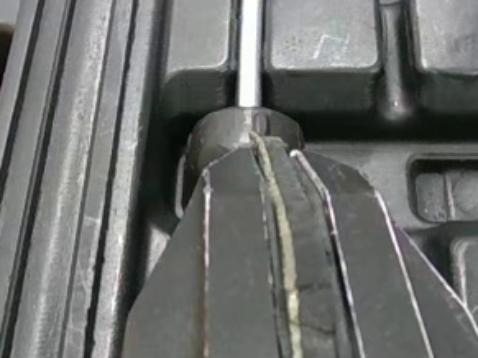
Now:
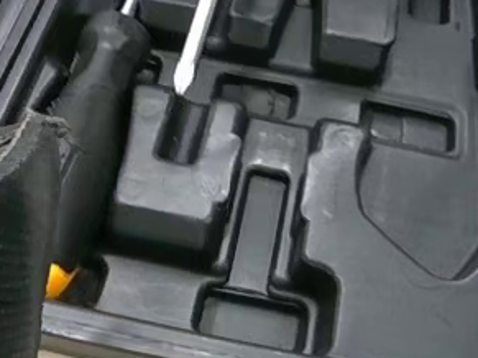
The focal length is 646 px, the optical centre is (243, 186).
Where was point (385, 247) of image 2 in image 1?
out of view
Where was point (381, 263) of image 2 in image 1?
out of view
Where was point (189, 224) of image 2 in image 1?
out of view
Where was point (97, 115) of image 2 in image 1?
hidden
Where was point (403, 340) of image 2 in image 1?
out of view
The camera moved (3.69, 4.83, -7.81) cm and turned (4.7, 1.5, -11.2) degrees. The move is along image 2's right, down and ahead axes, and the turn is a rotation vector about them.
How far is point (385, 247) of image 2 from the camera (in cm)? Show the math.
In image 1: out of view, so can't triangulate
Depth ~ 16.5 cm
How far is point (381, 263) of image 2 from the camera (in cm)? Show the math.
In image 1: out of view, so can't triangulate
Depth ~ 16.2 cm
